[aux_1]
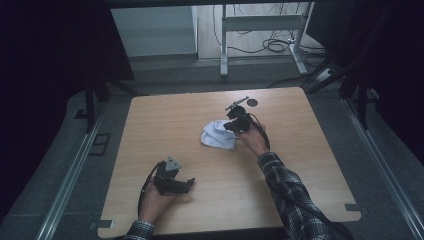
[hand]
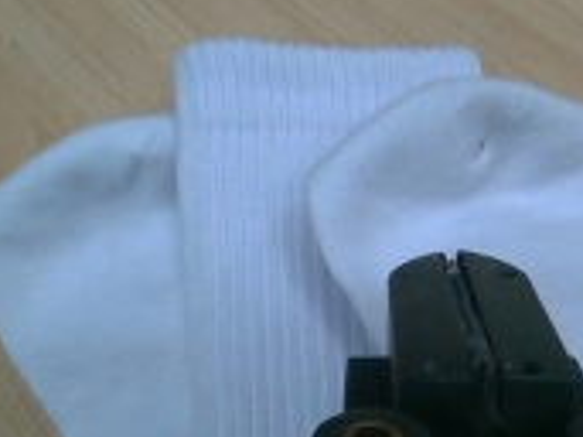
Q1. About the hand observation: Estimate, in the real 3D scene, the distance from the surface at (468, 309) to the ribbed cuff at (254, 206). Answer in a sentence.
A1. The estimated distance from the ribbed cuff at (254, 206) to the surface at (468, 309) is 0.076m.

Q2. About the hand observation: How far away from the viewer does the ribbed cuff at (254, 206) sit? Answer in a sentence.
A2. The scene depth at the ribbed cuff at (254, 206) is 0.163m.

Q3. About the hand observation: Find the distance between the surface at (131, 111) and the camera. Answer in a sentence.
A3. The camera is separated from the surface at (131, 111) by 0.189m.

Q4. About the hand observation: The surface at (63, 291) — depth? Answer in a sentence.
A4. From where the picture was taken, the surface at (63, 291) is about 0.164m away.

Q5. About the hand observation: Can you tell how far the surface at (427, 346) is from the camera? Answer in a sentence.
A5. Looking through the camera, the surface at (427, 346) is about 0.085m away.

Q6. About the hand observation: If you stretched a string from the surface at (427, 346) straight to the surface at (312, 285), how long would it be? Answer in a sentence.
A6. The segment joining the surface at (427, 346) and the surface at (312, 285) has a length of 0.066m.

